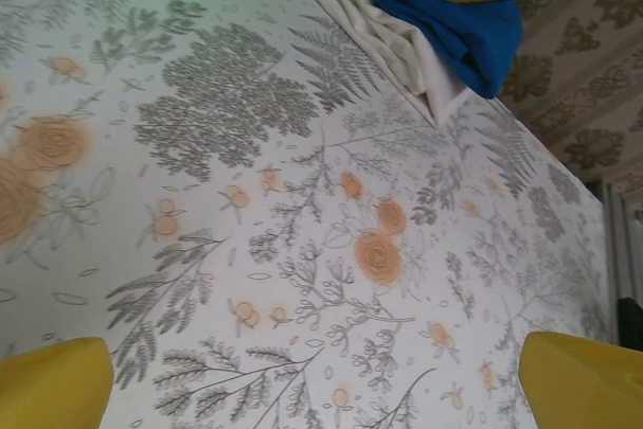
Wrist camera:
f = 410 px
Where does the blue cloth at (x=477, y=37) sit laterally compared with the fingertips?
right 0.138 metres
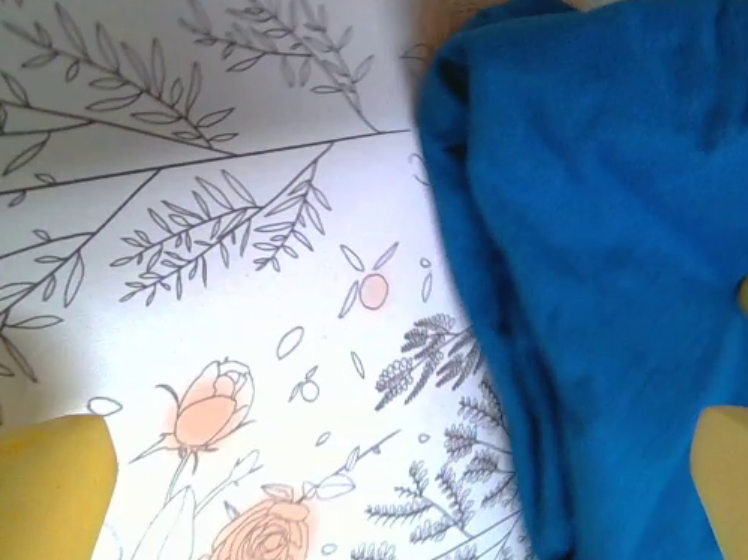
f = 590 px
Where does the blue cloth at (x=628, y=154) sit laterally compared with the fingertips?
right 0.054 metres
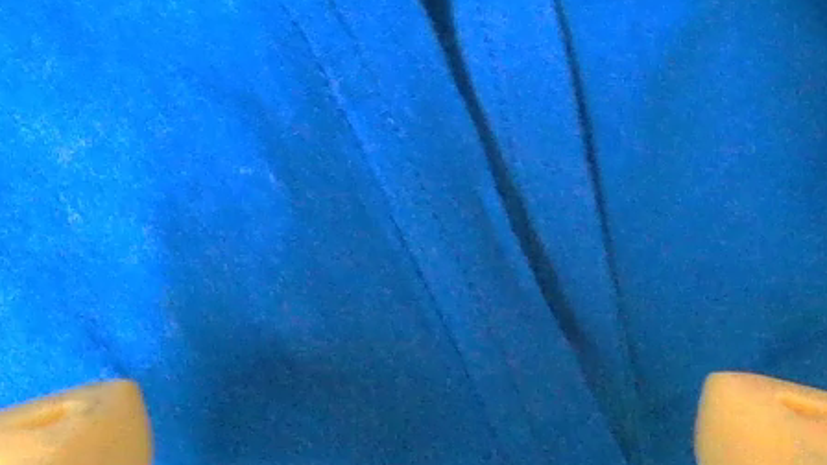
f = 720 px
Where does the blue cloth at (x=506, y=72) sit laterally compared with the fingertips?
right 0.014 metres
